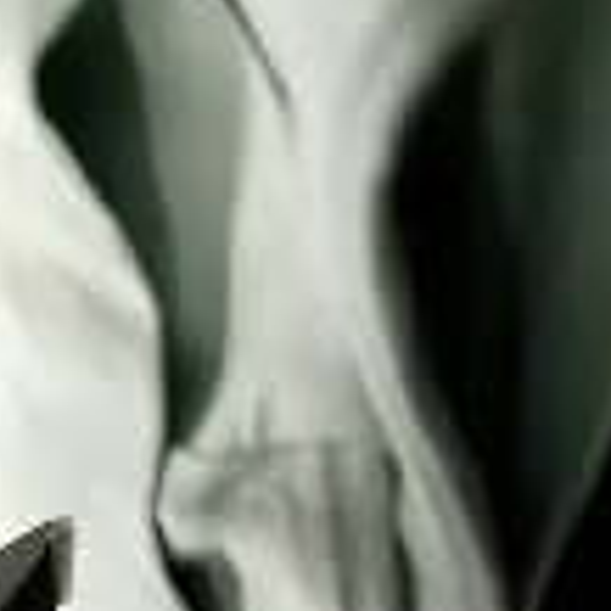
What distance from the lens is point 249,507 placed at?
0.154 m

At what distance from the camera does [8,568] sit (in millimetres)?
145

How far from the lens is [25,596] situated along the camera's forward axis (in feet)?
0.465

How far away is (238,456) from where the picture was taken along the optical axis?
15.6 cm
